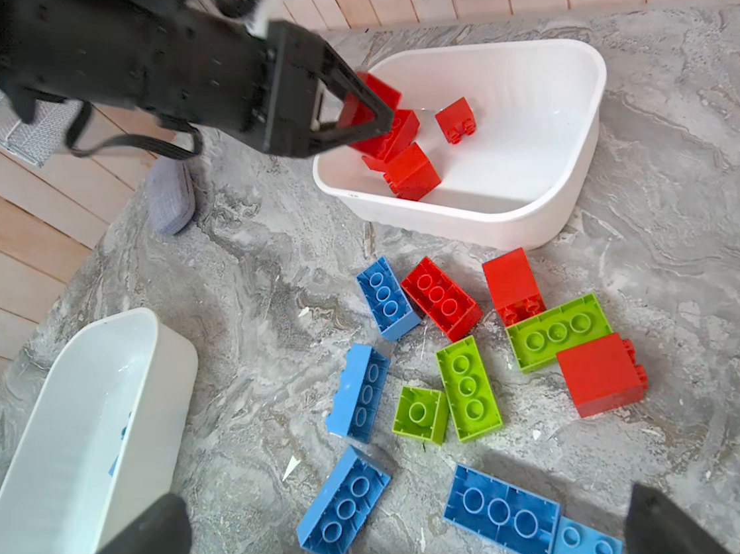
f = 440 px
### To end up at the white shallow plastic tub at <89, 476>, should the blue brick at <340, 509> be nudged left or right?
Left.

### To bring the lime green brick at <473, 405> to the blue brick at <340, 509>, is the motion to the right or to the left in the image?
Left.

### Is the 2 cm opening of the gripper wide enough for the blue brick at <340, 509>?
Nope.

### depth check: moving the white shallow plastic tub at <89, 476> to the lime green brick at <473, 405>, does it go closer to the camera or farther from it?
Closer.

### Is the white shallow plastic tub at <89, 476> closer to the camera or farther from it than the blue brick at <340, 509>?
Farther.

